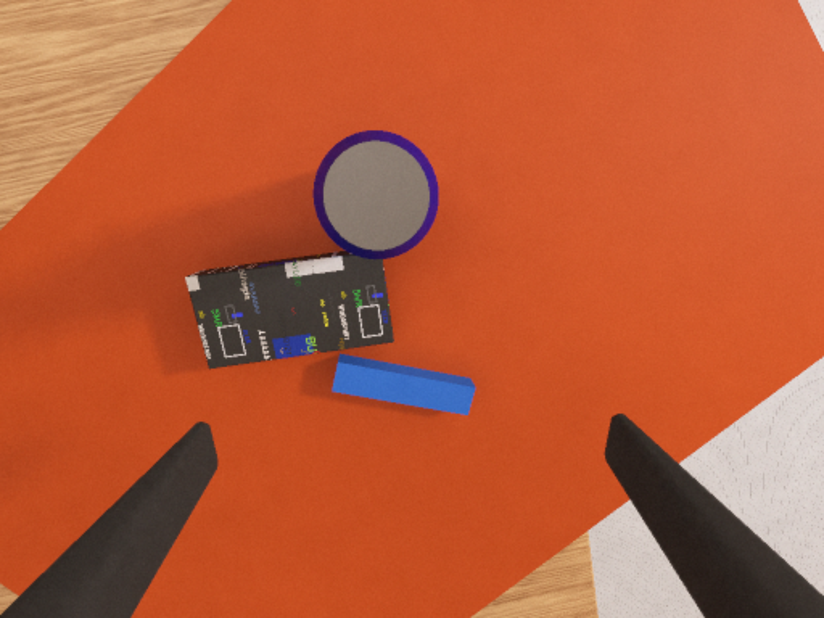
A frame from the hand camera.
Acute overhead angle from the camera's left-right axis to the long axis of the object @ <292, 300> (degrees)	7
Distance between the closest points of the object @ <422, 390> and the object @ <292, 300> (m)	0.010
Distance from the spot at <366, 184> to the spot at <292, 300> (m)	0.137
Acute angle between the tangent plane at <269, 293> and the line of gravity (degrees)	90
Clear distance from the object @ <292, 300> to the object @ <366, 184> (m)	0.005
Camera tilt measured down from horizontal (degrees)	75
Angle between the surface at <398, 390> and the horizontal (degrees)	0
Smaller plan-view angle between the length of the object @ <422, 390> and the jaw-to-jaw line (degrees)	14
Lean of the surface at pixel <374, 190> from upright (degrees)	90
